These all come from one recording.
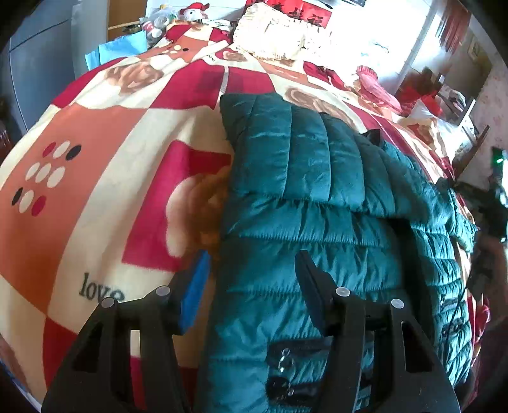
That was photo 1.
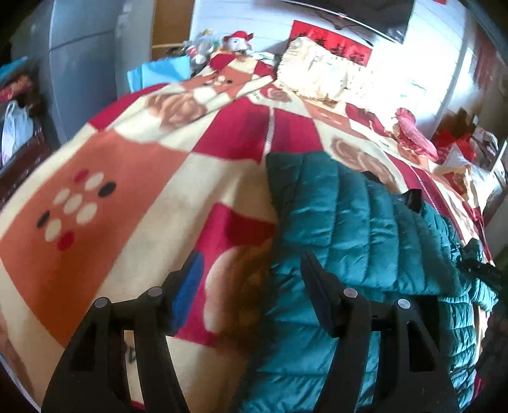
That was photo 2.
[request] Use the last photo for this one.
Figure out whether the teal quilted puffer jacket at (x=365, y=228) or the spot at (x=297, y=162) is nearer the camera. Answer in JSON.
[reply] {"value": "teal quilted puffer jacket at (x=365, y=228)"}
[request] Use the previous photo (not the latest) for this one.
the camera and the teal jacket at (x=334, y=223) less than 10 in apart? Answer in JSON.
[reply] {"value": true}
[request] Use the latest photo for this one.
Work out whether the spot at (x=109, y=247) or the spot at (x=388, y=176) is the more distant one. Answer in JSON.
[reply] {"value": "spot at (x=388, y=176)"}
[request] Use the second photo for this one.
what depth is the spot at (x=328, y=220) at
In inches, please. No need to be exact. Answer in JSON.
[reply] {"value_in": 8}
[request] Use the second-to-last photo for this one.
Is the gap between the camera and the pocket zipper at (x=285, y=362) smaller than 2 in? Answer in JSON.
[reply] {"value": false}
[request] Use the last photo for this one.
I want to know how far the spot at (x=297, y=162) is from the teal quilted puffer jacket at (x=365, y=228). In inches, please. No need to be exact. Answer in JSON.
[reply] {"value_in": 5}
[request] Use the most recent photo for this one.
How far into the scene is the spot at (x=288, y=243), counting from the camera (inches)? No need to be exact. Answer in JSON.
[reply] {"value_in": 7}
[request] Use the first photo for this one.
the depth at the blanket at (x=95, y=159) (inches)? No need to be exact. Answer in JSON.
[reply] {"value_in": 8}
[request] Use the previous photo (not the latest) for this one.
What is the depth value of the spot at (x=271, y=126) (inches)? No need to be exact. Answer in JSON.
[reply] {"value_in": 8}
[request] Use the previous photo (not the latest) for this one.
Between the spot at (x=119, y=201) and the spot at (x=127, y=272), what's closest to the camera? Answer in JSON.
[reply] {"value": "spot at (x=127, y=272)"}
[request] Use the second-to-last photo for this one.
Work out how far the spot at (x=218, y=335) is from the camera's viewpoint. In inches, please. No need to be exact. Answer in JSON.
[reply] {"value_in": 4}
